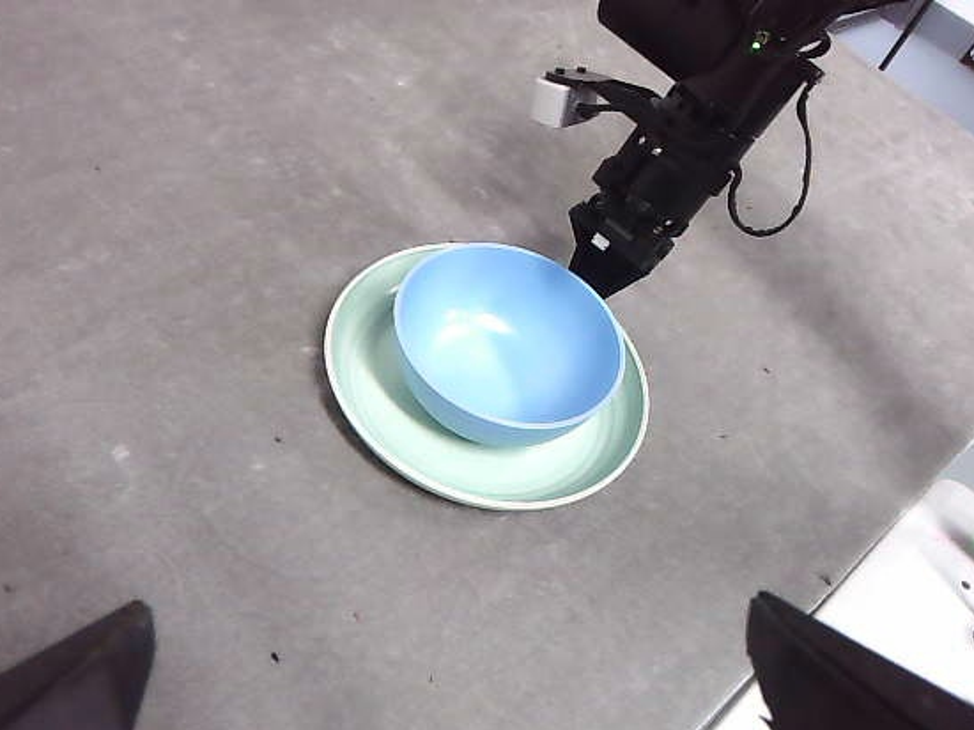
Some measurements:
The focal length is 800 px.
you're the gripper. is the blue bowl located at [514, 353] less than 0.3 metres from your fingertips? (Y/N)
N
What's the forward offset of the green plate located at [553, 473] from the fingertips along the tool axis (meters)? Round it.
~0.33 metres
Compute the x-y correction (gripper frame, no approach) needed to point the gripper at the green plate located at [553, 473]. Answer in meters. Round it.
right by 0.06 metres, down by 0.12 metres
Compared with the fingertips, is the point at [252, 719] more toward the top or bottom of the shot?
bottom
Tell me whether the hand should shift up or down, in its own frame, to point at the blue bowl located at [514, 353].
down
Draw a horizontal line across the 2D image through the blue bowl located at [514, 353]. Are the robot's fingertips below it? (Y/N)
Y
